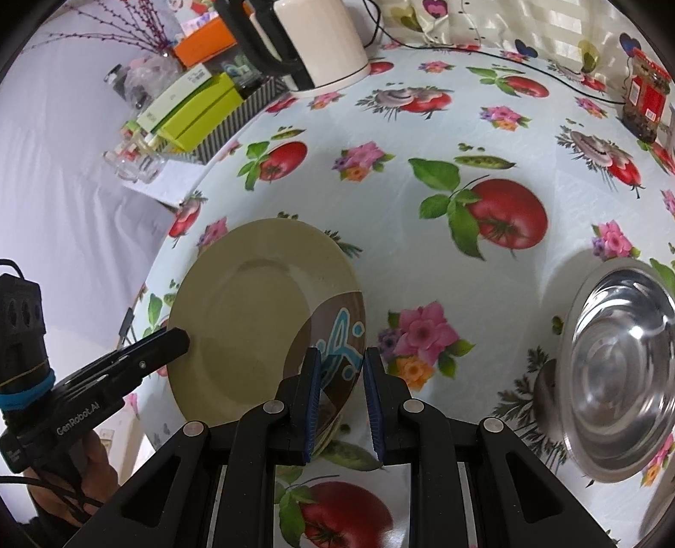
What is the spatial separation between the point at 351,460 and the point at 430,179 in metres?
0.220

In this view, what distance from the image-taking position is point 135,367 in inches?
4.68

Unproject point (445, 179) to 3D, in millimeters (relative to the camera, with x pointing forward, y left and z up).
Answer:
(196, -89, 79)

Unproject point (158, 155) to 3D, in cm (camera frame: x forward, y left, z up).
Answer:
(48.6, 43.3, 29.7)

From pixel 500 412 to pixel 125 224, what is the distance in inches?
47.05

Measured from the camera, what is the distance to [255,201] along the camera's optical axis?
10.72 inches

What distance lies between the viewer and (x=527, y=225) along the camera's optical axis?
6.13 inches

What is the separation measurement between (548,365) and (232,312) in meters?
0.208

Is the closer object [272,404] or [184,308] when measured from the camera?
[272,404]

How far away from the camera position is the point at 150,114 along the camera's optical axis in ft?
0.983

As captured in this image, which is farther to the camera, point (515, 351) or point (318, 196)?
point (318, 196)

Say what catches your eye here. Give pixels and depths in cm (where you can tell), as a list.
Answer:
- white kettle (313,39)
- steel bowl (621,373)
- red-lidded jar (644,99)
- flowered tablecloth (488,138): 19.9 cm

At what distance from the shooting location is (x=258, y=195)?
27.5 cm

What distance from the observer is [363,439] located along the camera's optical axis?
0.461 feet

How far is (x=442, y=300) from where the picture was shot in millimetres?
159

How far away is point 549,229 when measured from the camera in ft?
0.483

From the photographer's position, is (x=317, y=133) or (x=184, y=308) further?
(x=317, y=133)

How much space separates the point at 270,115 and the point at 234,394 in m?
0.402
